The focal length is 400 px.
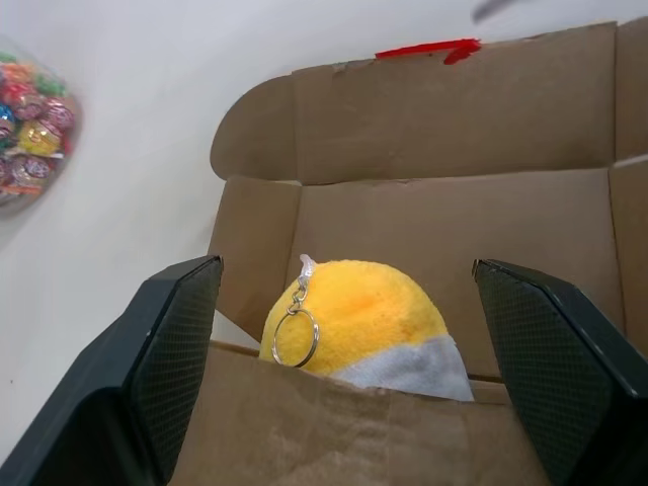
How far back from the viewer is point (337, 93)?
0.199 metres

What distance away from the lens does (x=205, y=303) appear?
0.283 feet

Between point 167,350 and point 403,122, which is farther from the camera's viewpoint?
point 403,122

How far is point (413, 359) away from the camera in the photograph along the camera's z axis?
0.096 m

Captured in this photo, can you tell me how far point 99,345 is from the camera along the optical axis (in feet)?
0.200

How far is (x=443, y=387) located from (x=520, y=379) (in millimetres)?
22

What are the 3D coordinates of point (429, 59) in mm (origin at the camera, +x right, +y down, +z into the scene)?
(49, -86, 182)

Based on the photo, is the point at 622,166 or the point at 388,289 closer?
the point at 388,289

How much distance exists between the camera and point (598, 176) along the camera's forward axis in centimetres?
16.2

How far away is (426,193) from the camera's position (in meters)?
0.185

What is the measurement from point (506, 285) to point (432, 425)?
3.5cm

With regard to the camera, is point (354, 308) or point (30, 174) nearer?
point (354, 308)

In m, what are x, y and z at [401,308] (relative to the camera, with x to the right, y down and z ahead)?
(0.021, 0.017, 0.108)

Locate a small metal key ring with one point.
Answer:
(294,337)

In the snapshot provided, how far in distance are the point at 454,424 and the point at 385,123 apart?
0.144 meters

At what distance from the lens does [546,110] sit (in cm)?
16.6

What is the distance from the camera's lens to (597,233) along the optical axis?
0.155m

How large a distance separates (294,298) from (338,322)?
2.3 centimetres
